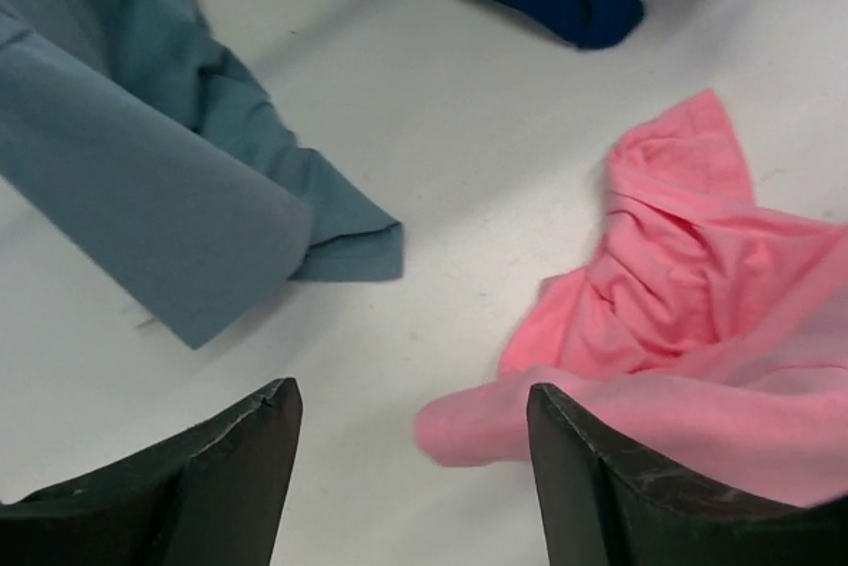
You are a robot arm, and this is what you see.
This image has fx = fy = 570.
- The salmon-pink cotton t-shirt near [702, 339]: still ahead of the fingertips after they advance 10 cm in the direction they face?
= Yes.
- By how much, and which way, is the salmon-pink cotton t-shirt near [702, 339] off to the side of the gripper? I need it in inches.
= 7.9 to the right
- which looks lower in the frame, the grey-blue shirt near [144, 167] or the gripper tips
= The gripper tips.
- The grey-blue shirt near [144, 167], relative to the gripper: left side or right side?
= left
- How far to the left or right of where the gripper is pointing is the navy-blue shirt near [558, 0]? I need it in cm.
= 10.7 to the right
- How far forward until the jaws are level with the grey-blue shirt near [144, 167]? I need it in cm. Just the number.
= 15.0
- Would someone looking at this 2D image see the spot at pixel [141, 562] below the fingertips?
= Yes.
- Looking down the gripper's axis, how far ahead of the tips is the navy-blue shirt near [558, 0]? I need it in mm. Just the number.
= 423
